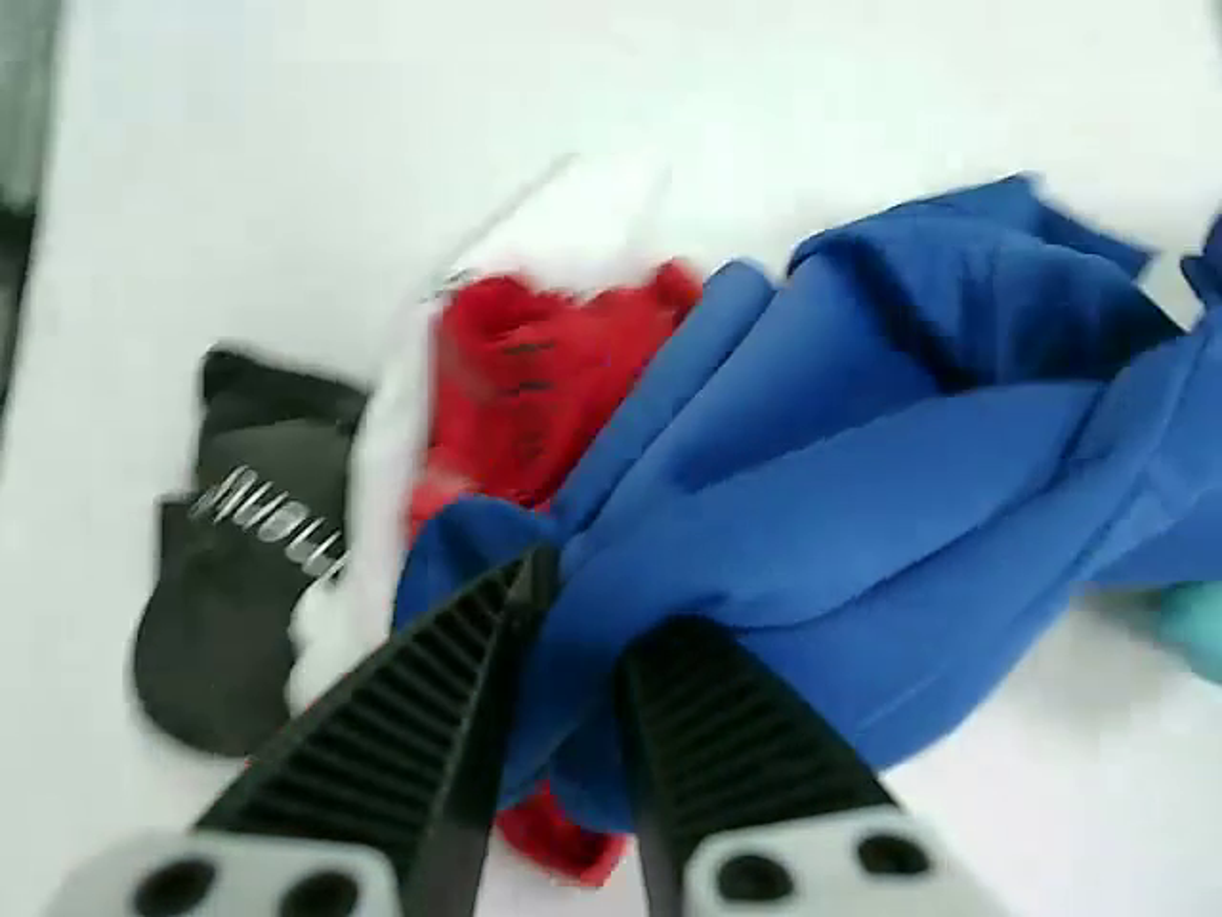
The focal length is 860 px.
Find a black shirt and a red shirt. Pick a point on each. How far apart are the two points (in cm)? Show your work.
Black shirt: at (241, 553), depth: about 30.5 cm
Red shirt: at (526, 384), depth: about 28.5 cm
Offset in the image plane: about 11.7 cm
Depth offset = 30.5 - 28.5 = 2.0 cm
Distance = sqrt(offset in the image plane^2 + depth offset^2) = sqrt(11.7^2 + 2.0^2) = 11.9 cm
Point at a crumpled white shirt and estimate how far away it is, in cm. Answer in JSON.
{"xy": [373, 516], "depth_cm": 29.9}
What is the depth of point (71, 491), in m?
0.421
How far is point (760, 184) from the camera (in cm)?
34.1
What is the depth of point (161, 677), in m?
0.320
